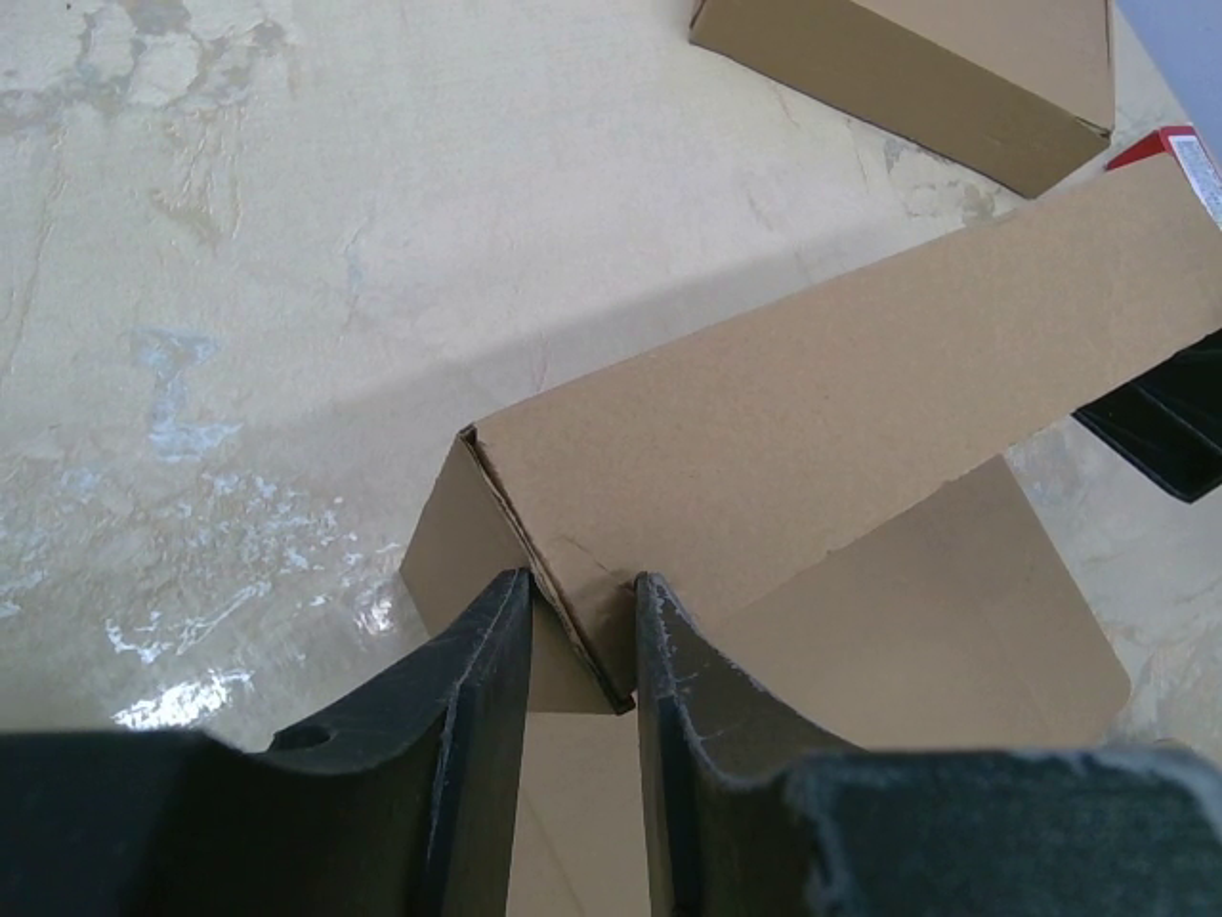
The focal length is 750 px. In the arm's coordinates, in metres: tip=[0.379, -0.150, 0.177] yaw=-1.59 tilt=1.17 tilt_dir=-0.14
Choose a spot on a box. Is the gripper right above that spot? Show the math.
Box: at (999, 85)
Where the gripper would land: (582, 587)
Offset right in the picture ≈ 0.276 m
Offset up in the picture ≈ 0.322 m
Picture right, in the arm's axes = (cos(yaw), sin(yaw)) = (cos(-1.59), sin(-1.59)) = (-0.019, -1.000)
Picture up, in the arm's axes = (-sin(yaw), cos(yaw)) = (1.000, -0.019)
Move = offset right × picture right + offset up × picture up = 0.276 × (-0.019, -1.000) + 0.322 × (1.000, -0.019) = (0.317, -0.282) m
New position = tip + move = (0.379, -0.150) + (0.317, -0.282) = (0.696, -0.432) m
Length of the move = √(0.317² + (-0.282)²) = 0.424 m
Lined up (within 0.02 m)? 0.424 ≥ 0.02, so no
